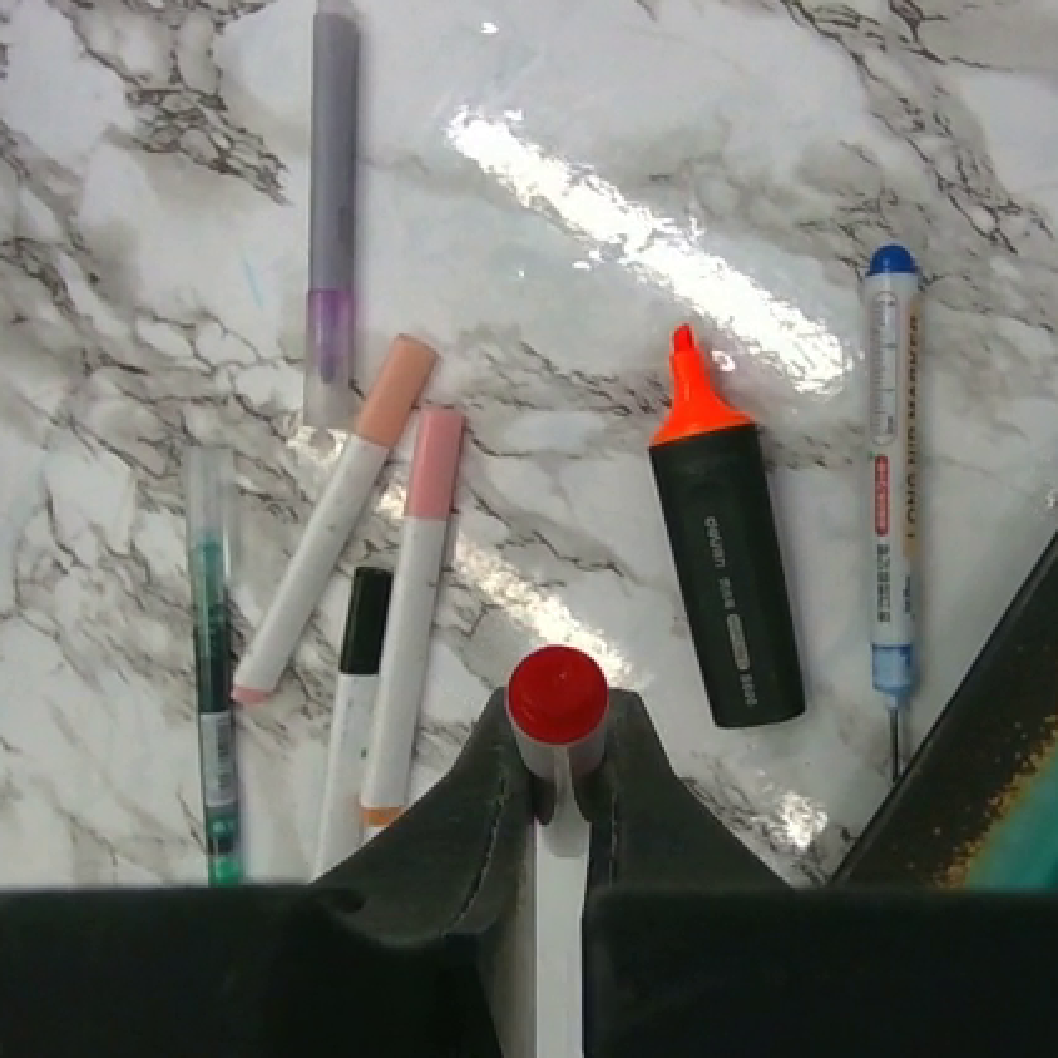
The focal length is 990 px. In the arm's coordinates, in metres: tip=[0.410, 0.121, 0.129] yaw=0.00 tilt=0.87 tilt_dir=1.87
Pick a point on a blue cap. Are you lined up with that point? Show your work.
Blue cap: at (891, 261)
Spot straight below the gripper: (726, 640)
Offset right in the picture ≈ 0.040 m
Offset up in the picture ≈ 0.088 m
Picture right, in the arm's axes = (cos(yaw), sin(yaw)) = (cos(0.00), sin(0.00)) = (1.000, 0.000)
Picture up, in the arm's axes = (-sin(yaw), cos(yaw)) = (0.000, 1.000)
Move = offset right × picture right + offset up × picture up = 0.040 × (1.000, 0.000) + 0.088 × (0.000, 1.000) = (0.040, 0.088) m
New position = tip + move = (0.410, 0.121) + (0.040, 0.088) = (0.450, 0.209) m
Length of the move = √(0.040² + 0.088²) = 0.097 m
Lined up (within 0.02 m)? 0.097 ≥ 0.02, so no
